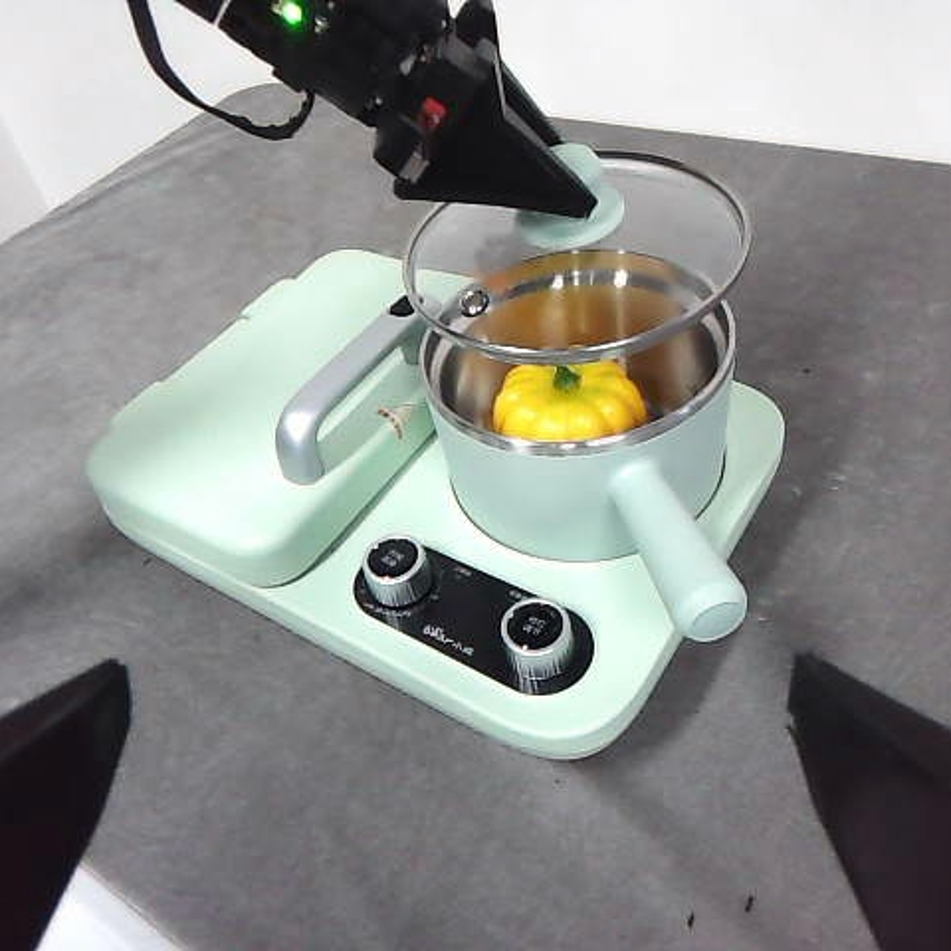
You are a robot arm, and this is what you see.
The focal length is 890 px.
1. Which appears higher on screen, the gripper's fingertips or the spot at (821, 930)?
the gripper's fingertips
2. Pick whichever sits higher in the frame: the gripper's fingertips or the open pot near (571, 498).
the open pot near (571, 498)
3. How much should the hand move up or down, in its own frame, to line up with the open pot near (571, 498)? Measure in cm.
down 9.3
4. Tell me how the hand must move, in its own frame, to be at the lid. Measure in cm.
right 6.1, up 2.6 and forward 34.9
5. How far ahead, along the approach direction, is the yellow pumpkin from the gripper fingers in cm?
34.6
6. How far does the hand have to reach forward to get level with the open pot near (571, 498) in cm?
28.6
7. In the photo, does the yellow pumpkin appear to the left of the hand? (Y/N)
N
